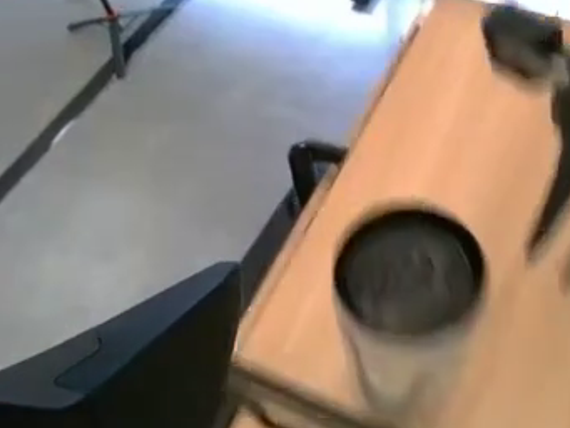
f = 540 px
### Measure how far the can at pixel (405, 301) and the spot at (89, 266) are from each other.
152.9 cm.

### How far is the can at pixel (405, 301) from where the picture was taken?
18.2 cm.

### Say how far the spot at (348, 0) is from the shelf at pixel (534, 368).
186.0 cm.

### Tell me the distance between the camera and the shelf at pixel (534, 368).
44.0 cm.

